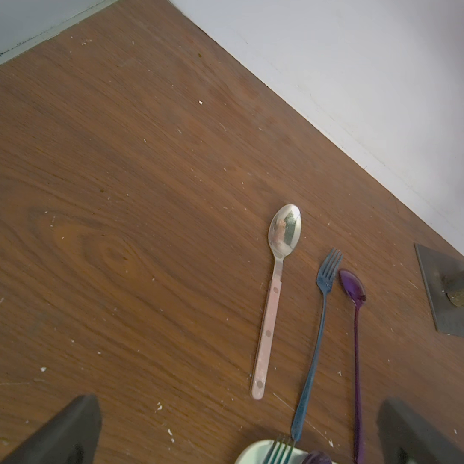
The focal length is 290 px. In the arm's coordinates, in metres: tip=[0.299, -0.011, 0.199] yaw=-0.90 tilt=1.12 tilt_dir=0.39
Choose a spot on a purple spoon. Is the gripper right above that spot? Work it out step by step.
Purple spoon: at (353, 288)
Going straight down, the gripper lands at: (123, 425)
Offset right in the image ≈ 0.266 m
Offset up in the image ≈ 0.153 m
Image right, in the arm's axes = (cos(yaw), sin(yaw)) = (cos(-0.90), sin(-0.90)) = (0.622, -0.783)
Image up, in the arm's axes = (-sin(yaw), cos(yaw)) = (0.783, 0.622)
Move = offset right × image right + offset up × image up = 0.266 × (0.622, -0.783) + 0.153 × (0.783, 0.622) = (0.285, -0.113) m
New position = tip + move = (0.299, -0.011) + (0.285, -0.113) = (0.584, -0.124) m
Length of the move = √(0.285² + (-0.113)²) = 0.307 m
Lined up (within 0.02 m)? 0.307 ≥ 0.02, so no
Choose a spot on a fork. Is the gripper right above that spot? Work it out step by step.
Fork: at (325, 279)
Going straight down, the gripper lands at: (123, 425)
Offset right in the image ≈ 0.226 m
Offset up in the image ≈ 0.160 m
Image right, in the arm's axes = (cos(yaw), sin(yaw)) = (cos(-0.90), sin(-0.90)) = (0.622, -0.783)
Image up, in the arm's axes = (-sin(yaw), cos(yaw)) = (0.783, 0.622)
Move = offset right × image right + offset up × image up = 0.226 × (0.622, -0.783) + 0.160 × (0.783, 0.622) = (0.266, -0.077) m
New position = tip + move = (0.299, -0.011) + (0.266, -0.077) = (0.565, -0.088) m
Length of the move = √(0.266² + (-0.077)²) = 0.277 m
Lined up (within 0.02 m)? 0.277 ≥ 0.02, so no
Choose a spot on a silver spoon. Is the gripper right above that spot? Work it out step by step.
Silver spoon: at (285, 225)
Going straight down, the gripper lands at: (123, 425)
Offset right in the image ≈ 0.149 m
Offset up in the image ≈ 0.204 m
Image right, in the arm's axes = (cos(yaw), sin(yaw)) = (cos(-0.90), sin(-0.90)) = (0.622, -0.783)
Image up, in the arm's axes = (-sin(yaw), cos(yaw)) = (0.783, 0.622)
Move = offset right × image right + offset up × image up = 0.149 × (0.622, -0.783) + 0.204 × (0.783, 0.622) = (0.252, 0.010) m
New position = tip + move = (0.299, -0.011) + (0.252, 0.010) = (0.551, -0.001) m
Length of the move = √(0.252² + 0.010²) = 0.252 m
Lined up (within 0.02 m)? 0.252 ≥ 0.02, so no
